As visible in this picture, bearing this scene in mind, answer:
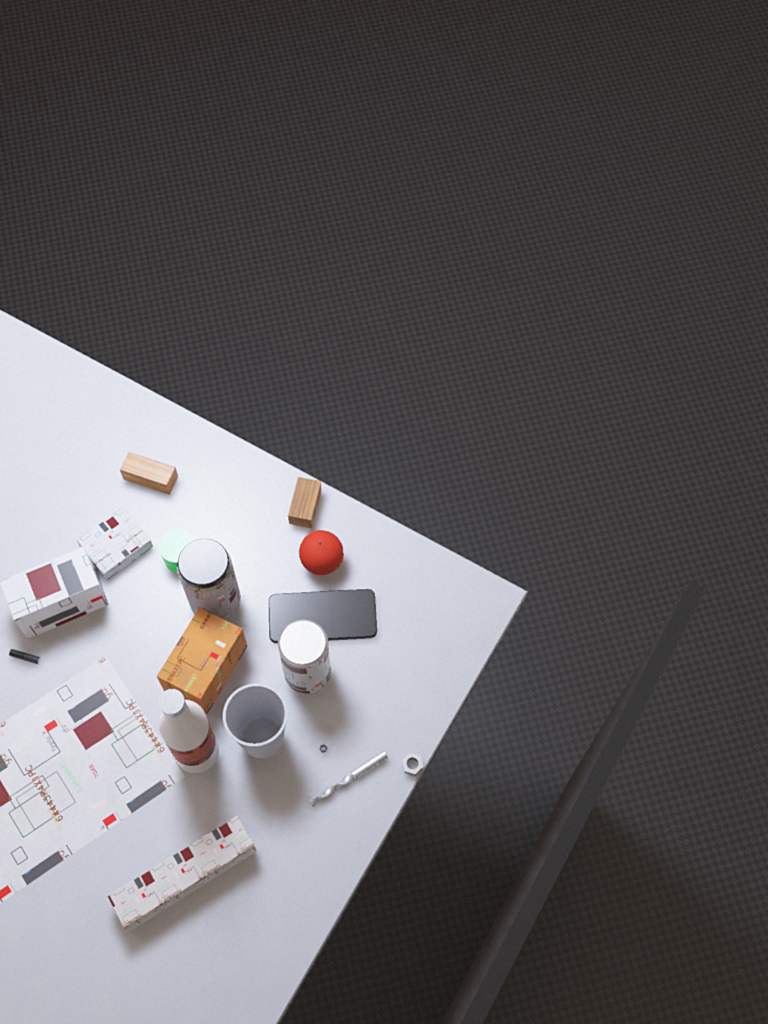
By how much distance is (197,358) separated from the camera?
114.24 inches

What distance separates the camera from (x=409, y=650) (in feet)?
5.676

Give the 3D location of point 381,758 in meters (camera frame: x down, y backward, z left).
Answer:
(0.331, -1.652, 0.003)

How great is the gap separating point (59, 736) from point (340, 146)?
78.35 inches

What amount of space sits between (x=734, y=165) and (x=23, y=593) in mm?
2272

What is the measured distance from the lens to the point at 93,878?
159.3 cm

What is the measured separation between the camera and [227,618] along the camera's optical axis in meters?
1.742

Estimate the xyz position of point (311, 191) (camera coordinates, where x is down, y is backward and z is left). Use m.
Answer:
(-0.814, -3.119, 0.184)

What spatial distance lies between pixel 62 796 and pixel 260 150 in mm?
2026

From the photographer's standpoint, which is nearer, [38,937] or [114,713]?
[38,937]

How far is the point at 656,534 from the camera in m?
2.712

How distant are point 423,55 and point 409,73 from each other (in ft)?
0.249

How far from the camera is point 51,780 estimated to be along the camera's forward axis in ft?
5.405

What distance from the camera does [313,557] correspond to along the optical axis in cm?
173.2

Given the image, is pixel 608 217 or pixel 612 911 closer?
pixel 612 911

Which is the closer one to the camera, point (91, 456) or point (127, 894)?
point (127, 894)

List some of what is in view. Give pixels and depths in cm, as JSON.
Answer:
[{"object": "nut", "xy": [415, 758], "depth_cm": 165.3}, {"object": "can", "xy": [304, 656], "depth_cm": 159.7}]

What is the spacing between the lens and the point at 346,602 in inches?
68.97
